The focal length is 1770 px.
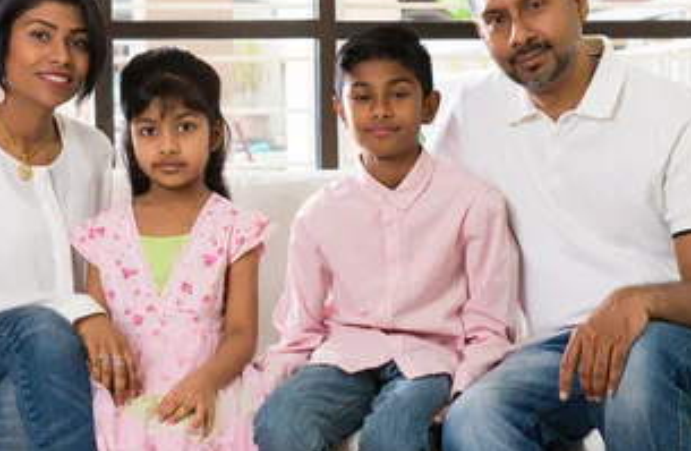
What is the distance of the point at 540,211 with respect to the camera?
2521 millimetres

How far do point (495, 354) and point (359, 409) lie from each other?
212 millimetres

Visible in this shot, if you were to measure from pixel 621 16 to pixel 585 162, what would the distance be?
1492 mm

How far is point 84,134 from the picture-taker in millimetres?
2709

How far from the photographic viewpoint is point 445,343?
2519 mm

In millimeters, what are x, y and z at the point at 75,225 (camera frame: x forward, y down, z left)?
(2607, 0, 397)

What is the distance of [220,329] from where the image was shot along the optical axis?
2.51 metres

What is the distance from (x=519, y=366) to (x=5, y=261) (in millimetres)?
762

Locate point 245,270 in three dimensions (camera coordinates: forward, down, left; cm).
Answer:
(252, 6, 14)

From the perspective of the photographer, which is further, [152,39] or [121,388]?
[152,39]

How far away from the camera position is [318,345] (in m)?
2.55

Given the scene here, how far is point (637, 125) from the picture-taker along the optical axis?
8.12 ft

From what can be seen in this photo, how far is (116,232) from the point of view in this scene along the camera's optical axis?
100 inches

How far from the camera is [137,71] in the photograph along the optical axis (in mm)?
2569

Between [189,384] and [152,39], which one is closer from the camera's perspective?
[189,384]

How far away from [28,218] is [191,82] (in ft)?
1.02

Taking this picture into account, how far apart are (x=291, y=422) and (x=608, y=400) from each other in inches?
16.3

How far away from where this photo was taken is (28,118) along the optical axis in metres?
2.63

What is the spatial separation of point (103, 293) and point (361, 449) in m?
0.46

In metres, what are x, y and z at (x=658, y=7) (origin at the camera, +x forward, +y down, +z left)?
(3.89, -0.48, -0.69)
